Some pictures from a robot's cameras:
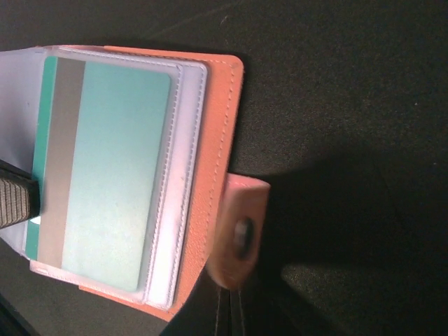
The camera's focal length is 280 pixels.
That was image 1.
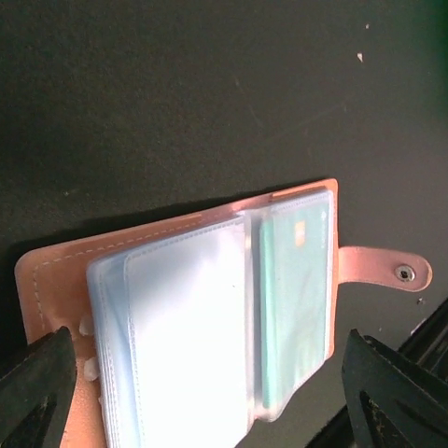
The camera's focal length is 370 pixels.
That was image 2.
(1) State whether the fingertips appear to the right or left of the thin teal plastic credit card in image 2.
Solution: left
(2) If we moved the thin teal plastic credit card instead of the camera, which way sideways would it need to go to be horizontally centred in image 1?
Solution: right
